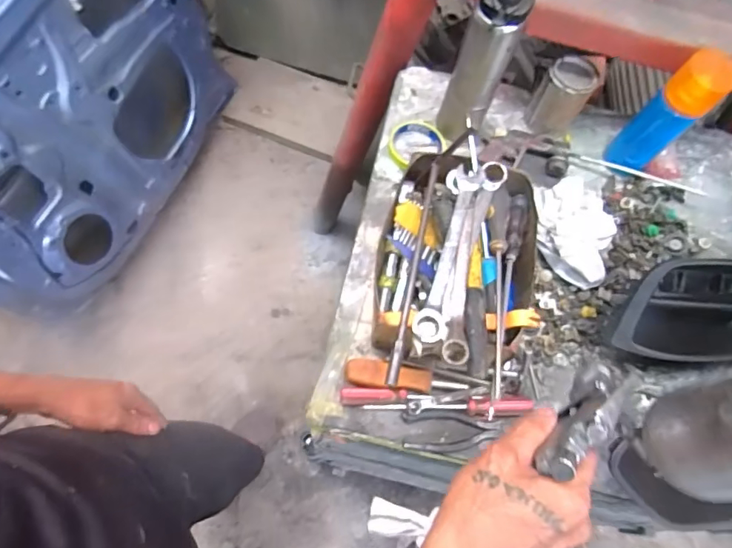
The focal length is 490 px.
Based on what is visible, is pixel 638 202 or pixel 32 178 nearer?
pixel 638 202

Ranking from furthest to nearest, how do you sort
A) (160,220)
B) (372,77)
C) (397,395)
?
1. (160,220)
2. (372,77)
3. (397,395)

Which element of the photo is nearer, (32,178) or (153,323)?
(32,178)

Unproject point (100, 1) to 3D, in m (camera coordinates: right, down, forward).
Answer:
(-0.607, -0.622, 1.116)

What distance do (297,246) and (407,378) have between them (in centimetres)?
95.6

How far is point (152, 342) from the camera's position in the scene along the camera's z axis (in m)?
1.358

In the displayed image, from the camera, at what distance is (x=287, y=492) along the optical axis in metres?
1.248

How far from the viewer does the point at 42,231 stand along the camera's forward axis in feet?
3.673

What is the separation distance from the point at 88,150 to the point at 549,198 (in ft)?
3.466

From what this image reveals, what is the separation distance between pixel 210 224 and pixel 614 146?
115.2 cm

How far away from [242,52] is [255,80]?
0.119 m

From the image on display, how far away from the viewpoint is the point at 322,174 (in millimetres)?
1594

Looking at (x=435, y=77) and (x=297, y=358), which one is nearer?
(x=435, y=77)

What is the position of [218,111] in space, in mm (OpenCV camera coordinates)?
(-485, -534, 1605)

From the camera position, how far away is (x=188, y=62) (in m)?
1.395

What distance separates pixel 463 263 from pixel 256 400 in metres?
0.913

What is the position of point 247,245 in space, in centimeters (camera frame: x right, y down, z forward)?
(-36.5, -8.8, 150.1)

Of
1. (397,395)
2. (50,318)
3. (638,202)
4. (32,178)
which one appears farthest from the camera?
(50,318)

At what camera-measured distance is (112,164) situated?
1247mm

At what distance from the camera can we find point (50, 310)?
126.5 cm

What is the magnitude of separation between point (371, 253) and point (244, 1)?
3.948 ft

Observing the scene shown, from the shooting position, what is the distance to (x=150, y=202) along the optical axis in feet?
4.557

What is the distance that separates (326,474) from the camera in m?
1.271
